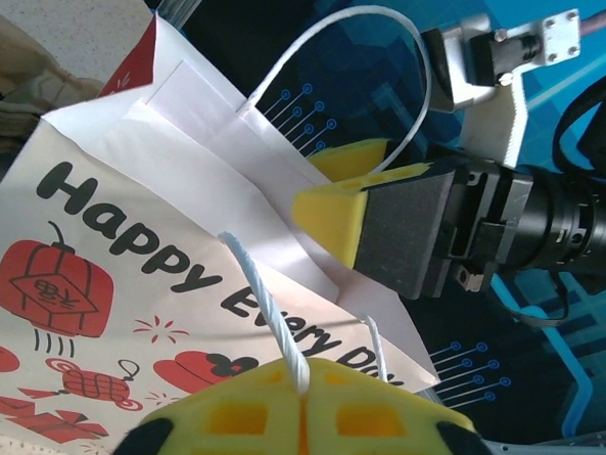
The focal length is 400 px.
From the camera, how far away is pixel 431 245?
0.173m

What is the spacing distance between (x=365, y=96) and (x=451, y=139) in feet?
0.501

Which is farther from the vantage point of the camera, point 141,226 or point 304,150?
point 304,150

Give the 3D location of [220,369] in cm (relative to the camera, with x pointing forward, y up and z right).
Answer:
(17.8, -6.4, -3.7)

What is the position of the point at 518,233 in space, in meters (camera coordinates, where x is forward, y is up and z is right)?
(0.200, -0.003, 0.108)

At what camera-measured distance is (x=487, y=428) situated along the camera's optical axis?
721 mm

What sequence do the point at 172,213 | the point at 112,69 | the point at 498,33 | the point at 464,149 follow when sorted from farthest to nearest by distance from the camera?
the point at 112,69, the point at 464,149, the point at 498,33, the point at 172,213

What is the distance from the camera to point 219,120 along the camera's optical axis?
0.207m

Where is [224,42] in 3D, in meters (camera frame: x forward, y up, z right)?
(0.727, 0.339, -0.144)

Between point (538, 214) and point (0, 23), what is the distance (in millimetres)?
423

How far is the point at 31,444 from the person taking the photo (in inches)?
10.98

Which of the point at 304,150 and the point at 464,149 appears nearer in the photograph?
the point at 464,149

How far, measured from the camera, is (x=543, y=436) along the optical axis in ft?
2.238

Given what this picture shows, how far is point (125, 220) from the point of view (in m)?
0.128

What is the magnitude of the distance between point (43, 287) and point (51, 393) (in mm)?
101

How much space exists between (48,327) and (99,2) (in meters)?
0.609

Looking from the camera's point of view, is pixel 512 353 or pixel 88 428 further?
pixel 512 353

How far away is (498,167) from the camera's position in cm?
18.2

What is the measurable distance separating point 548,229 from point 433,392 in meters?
0.632

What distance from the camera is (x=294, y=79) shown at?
2.264ft

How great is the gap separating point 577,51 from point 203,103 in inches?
6.83

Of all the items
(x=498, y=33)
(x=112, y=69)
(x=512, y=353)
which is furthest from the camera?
(x=512, y=353)

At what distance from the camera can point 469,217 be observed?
0.175m
